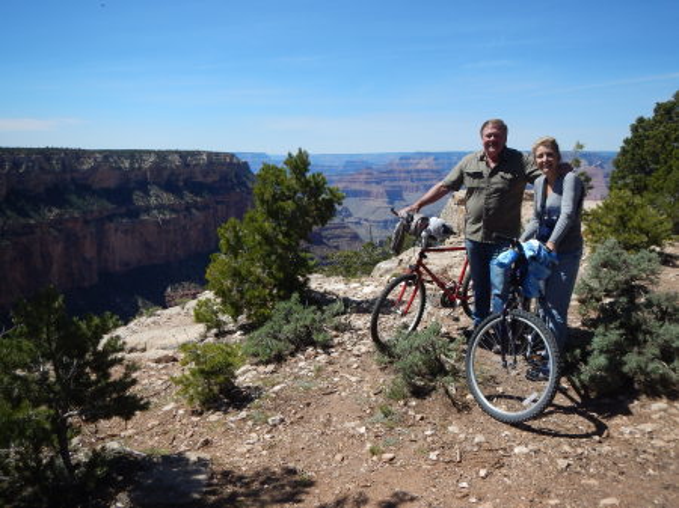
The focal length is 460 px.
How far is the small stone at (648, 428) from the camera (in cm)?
404.7
